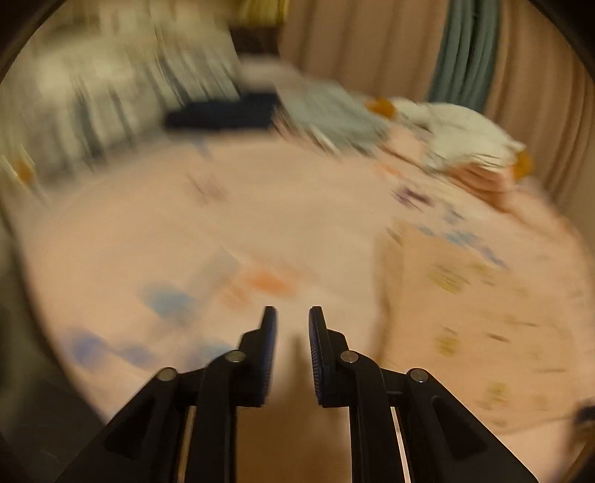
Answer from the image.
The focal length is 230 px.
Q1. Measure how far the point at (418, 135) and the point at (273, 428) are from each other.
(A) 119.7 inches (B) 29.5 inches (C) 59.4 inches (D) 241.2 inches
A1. B

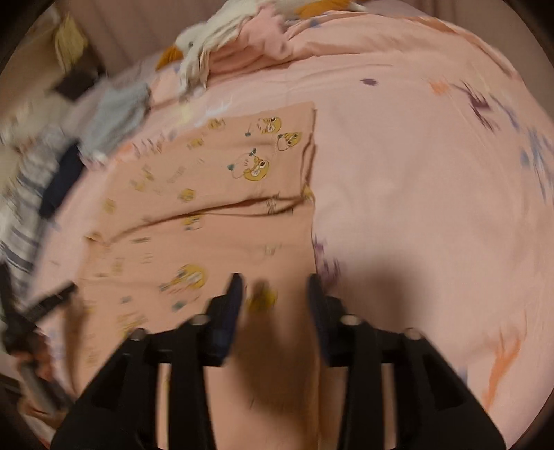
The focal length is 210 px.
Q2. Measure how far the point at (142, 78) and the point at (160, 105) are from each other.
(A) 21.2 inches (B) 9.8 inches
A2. A

